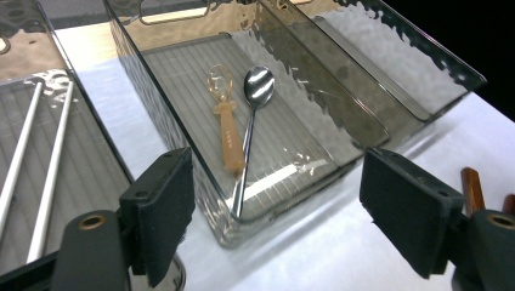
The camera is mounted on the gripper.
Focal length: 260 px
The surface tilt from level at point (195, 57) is 0 degrees.
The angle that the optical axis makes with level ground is 54 degrees.
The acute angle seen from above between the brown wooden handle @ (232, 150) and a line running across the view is 80 degrees.
